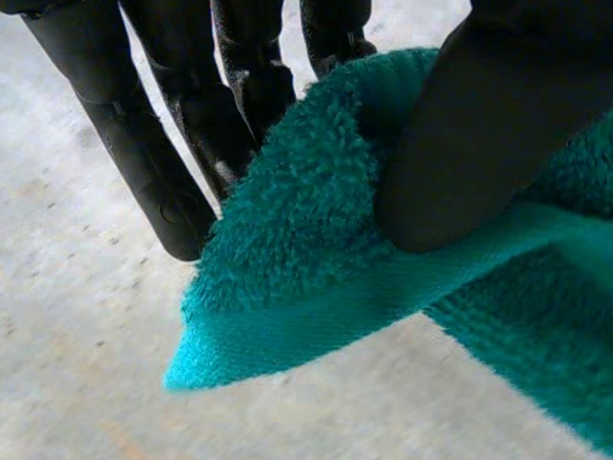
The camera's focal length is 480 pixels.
Query: distance from camera to pixel 395,438? Tell me briefly.
Result: 67.4 centimetres.
Query: distance from camera to pixel 432,391? Tell me briefly.
Result: 70.4 centimetres.
Query: distance from camera to pixel 328,439? Tell me briefly.
Result: 67.2 centimetres.
Query: distance from camera to pixel 61,419? Tell me briefly.
Result: 67.5 centimetres.
Query: distance from camera to pixel 353,409? Tell me briefly.
Result: 69.0 centimetres.
